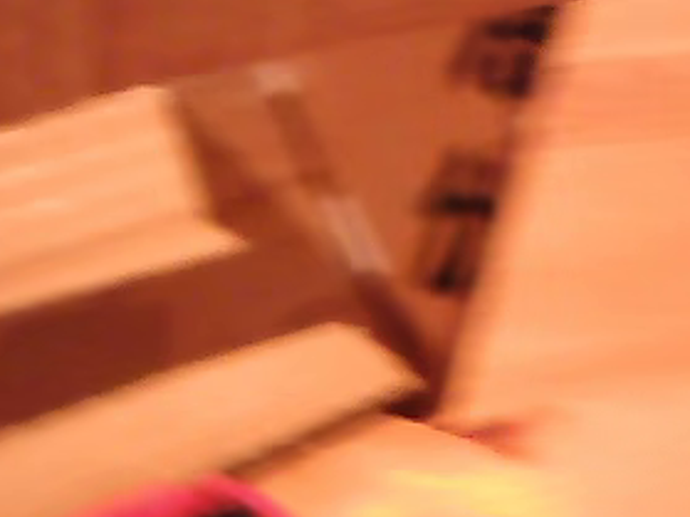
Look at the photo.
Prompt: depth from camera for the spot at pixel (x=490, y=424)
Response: 24.4 centimeters.

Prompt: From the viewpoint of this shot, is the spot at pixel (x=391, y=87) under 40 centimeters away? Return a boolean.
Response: True

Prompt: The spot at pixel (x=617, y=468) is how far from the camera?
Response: 23.8 centimeters.

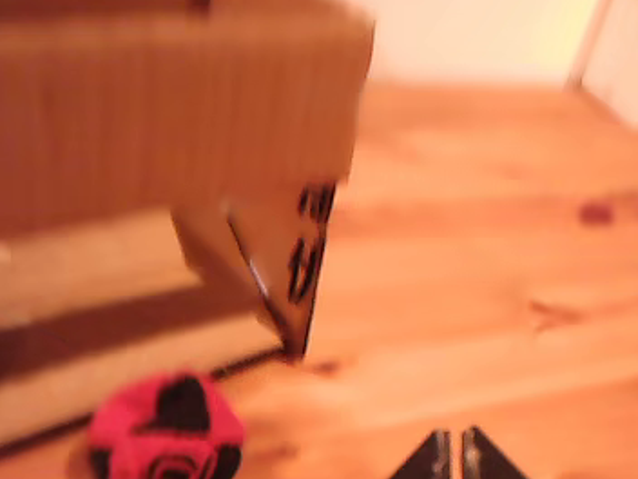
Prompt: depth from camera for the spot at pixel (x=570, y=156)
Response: 65.1 centimeters.

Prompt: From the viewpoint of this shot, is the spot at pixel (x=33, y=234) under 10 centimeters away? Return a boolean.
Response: False

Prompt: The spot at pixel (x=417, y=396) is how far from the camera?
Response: 39.2 centimeters.

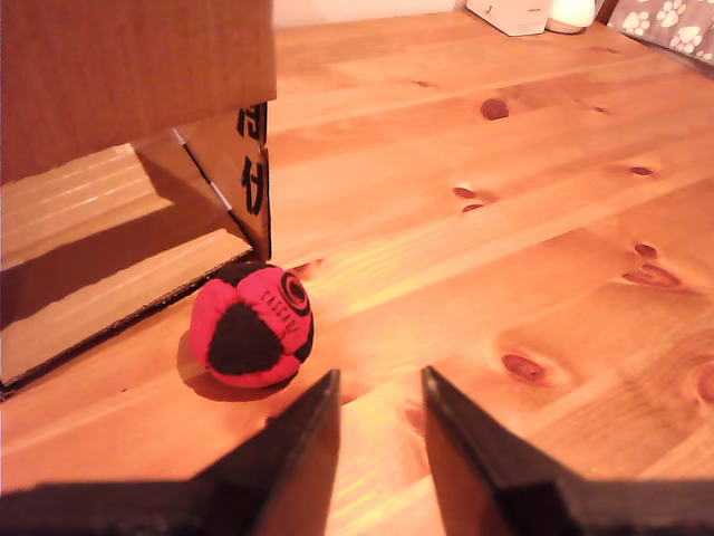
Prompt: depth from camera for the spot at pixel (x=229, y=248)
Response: 29.4 centimeters.

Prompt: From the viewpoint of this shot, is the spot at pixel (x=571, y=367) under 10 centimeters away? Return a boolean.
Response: False

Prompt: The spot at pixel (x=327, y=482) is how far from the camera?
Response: 10.7 centimeters.

